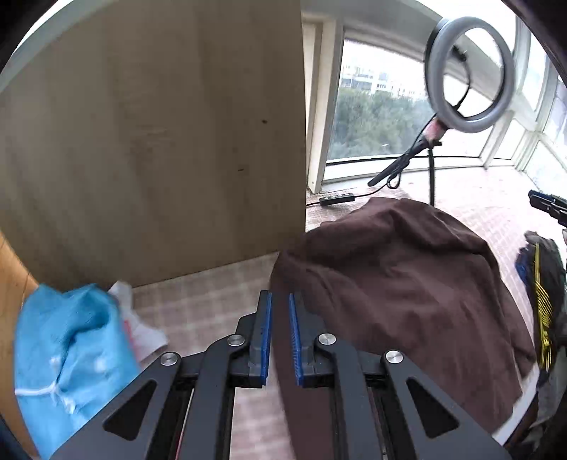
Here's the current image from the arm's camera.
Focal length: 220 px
[request] Determine whether pixel column 204, row 147 is located at a distance greater than 50 cm from the camera. Reply YES or NO.
[reply] NO.
[request] So how far is pixel column 185, row 133 from pixel column 224, row 256, in centimetres? Number only.
[reply] 17.8
[request] Which object, pixel column 224, row 256 or pixel column 112, row 128, has more distance to the camera?
[reply] pixel column 224, row 256
[request] Compute the norm of the vector from pixel column 262, row 284 to pixel column 204, row 147. Answer in centimetres. Number only.
[reply] 19.9
[request] Looking at this photo, what's the depth of pixel column 270, row 76, in centimetres? Number only.
[reply] 17.1
[request] I'd like the distance from the camera to pixel column 262, row 284. Answer in centimetres. Number only.
[reply] 30.3
[request] Who is nearer to the camera, pixel column 185, row 133 or pixel column 265, row 192?
[reply] pixel column 185, row 133
